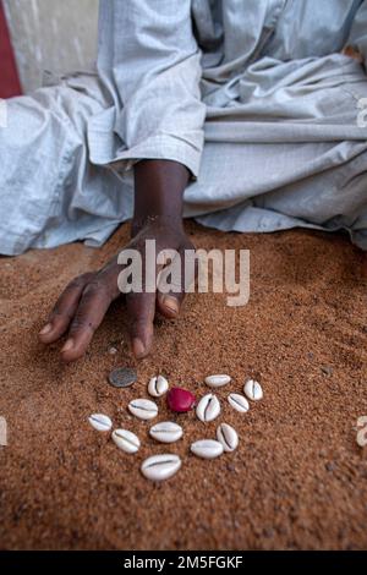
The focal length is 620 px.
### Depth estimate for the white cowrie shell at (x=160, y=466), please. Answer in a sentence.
The estimated depth of the white cowrie shell at (x=160, y=466) from the camera is 0.350 meters.

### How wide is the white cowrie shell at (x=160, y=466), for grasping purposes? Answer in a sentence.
The physical width of the white cowrie shell at (x=160, y=466) comes out to 0.014 meters.

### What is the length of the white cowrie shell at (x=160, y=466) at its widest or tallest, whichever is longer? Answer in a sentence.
Along its longest axis, the white cowrie shell at (x=160, y=466) measures 0.022 meters.

